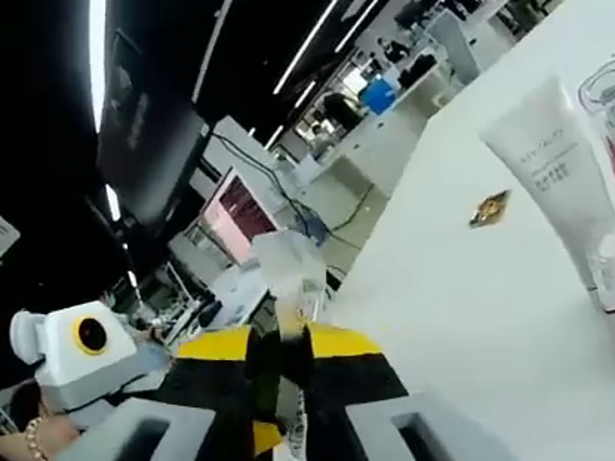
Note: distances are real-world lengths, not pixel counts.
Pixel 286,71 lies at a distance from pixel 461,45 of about 3.9 m.
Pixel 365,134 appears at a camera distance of 2.9 m.
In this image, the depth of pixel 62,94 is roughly 1.8 m.
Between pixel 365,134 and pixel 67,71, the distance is 2.7 m.
